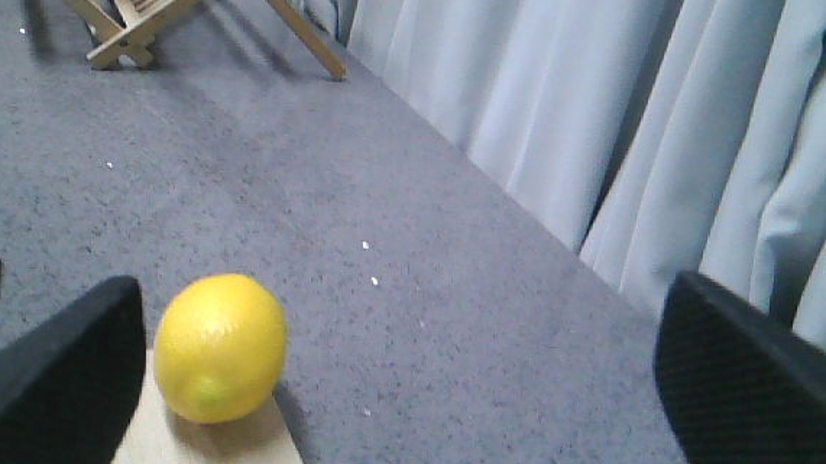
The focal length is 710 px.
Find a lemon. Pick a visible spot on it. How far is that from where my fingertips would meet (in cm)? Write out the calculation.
Where the fingertips would meet: at (418, 324), depth ~ 11.7 cm
Lemon: at (222, 336), depth ~ 32.3 cm
Ahead = object depth - fingertip depth = 32.3 - 11.7 = 20.6 cm
Right of the fingertips ~ -8.8 cm
Down from the fingertips ~ 6.1 cm
Distance = sqrt(ahead**2 + right**2 + down**2) = sqrt(20.6**2 + (-8.8)**2 + 6.1**2) = 23.2 cm
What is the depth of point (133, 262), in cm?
48.2
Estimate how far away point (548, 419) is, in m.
0.45
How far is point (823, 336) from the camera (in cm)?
44.2
